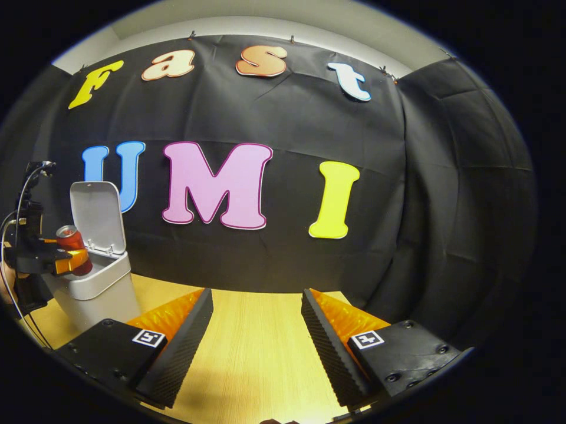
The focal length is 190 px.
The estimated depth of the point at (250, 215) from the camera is 55.3 cm.
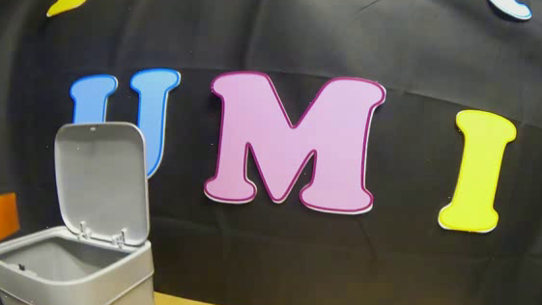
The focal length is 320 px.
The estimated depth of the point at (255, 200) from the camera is 58.7 cm.
